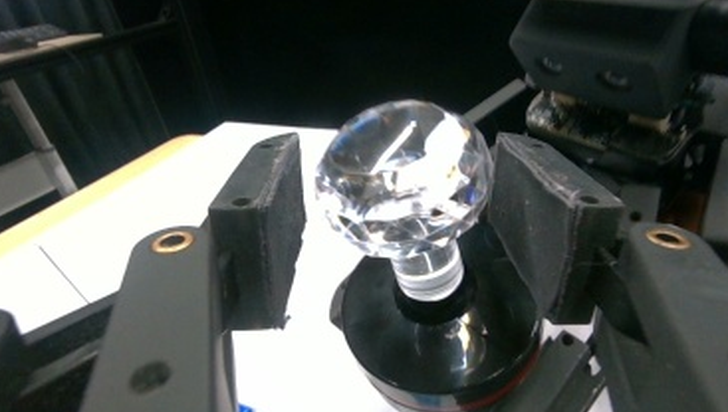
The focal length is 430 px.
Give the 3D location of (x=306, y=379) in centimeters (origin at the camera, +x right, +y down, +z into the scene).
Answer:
(-3.2, 9.6, 24.1)

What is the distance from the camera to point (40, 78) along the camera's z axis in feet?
5.80

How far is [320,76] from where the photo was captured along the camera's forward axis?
1246 millimetres

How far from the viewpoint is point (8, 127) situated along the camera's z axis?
1477 mm

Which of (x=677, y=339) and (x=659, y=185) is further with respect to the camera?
(x=659, y=185)

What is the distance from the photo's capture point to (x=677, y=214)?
135 mm

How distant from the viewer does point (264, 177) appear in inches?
3.60

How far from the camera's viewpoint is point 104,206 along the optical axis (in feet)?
1.48

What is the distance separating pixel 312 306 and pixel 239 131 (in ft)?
1.19

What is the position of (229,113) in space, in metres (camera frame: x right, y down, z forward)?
(-0.467, -0.321, 1.501)

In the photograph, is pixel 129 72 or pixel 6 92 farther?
pixel 129 72

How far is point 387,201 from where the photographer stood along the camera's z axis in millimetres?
96

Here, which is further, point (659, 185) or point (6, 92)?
point (6, 92)

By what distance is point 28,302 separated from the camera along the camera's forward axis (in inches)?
13.13

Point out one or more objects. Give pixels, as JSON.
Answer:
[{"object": "faceted clear crystal knob", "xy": [403, 175]}]

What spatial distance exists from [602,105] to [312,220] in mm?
274

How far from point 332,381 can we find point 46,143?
5.575ft

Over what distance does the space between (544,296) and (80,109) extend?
2.29 metres
